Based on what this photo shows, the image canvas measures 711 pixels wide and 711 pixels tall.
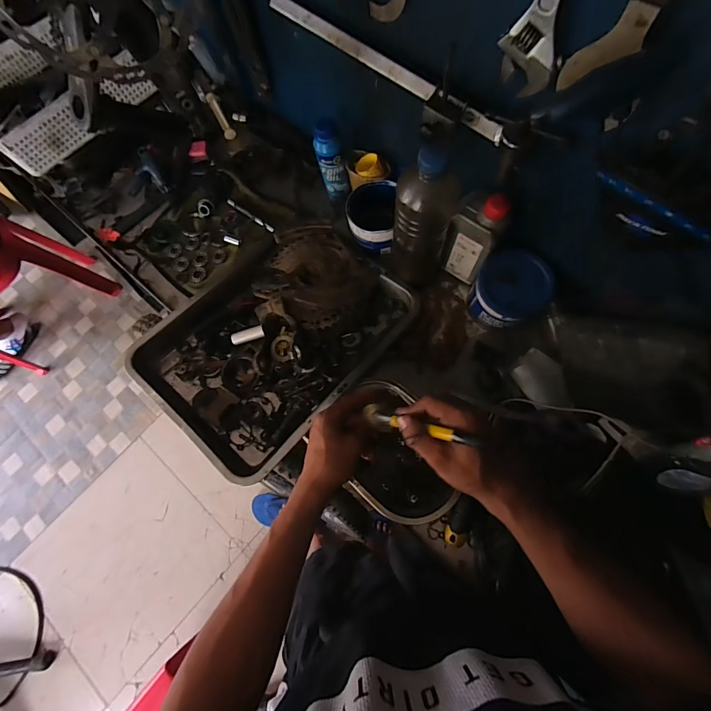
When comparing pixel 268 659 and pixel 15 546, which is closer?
pixel 268 659

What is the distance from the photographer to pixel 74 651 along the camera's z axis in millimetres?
1244

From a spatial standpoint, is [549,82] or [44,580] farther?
[44,580]

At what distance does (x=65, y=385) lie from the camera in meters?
1.552

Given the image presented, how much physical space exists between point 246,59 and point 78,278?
1.398 meters

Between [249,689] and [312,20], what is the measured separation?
0.754 m

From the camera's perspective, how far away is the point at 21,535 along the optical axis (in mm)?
1358

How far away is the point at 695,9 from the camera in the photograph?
26.7 cm

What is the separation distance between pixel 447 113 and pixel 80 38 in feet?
1.299

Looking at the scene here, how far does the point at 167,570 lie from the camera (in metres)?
1.305

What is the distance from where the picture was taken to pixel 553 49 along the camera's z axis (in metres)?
0.351

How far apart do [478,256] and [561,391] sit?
0.250 meters

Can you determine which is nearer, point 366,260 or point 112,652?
point 366,260

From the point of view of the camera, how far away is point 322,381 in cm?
57.3

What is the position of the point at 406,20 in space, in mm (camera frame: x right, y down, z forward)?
(58, -382, 430)

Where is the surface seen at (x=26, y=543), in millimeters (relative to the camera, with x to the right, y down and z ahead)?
(-1185, 674, 1353)

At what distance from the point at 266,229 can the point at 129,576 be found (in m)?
1.332

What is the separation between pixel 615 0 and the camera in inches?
11.72

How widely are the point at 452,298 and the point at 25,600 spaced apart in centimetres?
172.8

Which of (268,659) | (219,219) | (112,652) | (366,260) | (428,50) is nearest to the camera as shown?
(268,659)

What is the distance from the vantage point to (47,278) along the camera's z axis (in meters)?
1.758

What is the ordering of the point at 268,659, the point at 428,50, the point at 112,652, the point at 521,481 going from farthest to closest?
1. the point at 112,652
2. the point at 521,481
3. the point at 428,50
4. the point at 268,659

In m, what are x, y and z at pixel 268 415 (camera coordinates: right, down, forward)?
(-0.132, 0.091, 0.572)
